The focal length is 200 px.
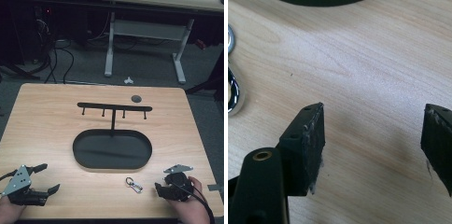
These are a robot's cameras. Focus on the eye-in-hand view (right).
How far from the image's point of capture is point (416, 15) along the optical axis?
0.440 ft

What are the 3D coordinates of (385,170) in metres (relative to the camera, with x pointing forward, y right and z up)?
(0.112, 0.026, -0.033)

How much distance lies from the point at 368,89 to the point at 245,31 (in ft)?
0.290

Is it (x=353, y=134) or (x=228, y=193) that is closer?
(x=228, y=193)

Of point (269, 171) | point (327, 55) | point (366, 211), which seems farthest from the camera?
point (327, 55)

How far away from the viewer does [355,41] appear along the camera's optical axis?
0.131m

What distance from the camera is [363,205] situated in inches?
4.29

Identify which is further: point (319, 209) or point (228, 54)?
point (228, 54)

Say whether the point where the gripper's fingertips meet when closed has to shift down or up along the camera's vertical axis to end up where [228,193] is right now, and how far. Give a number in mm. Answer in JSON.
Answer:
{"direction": "down", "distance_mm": 19}

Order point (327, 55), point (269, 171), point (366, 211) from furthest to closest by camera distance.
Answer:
point (327, 55) → point (366, 211) → point (269, 171)

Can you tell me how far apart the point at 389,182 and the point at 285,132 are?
0.068 m

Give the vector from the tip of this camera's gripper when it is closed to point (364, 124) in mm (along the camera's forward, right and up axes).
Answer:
(8, -4, -1)

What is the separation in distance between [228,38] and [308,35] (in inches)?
2.00

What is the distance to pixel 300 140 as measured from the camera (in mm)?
68

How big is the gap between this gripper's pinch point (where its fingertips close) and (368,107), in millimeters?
14

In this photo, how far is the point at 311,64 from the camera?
0.129 meters

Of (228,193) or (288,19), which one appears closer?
(228,193)

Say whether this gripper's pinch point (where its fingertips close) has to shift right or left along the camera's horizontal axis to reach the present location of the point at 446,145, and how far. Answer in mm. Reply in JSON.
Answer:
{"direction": "right", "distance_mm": 22}

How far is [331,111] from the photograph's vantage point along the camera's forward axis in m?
0.122

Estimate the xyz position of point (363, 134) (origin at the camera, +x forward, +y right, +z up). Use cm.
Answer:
(11.8, 1.4, -1.3)

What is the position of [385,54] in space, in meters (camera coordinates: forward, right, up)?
(0.128, 0.029, 0.037)

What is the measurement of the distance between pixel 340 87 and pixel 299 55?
34 millimetres

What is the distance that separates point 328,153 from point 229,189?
57mm

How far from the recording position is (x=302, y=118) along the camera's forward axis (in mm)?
83

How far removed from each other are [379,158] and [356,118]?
2.6 cm

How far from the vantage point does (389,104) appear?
12.1 centimetres

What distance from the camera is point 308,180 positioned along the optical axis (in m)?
0.072
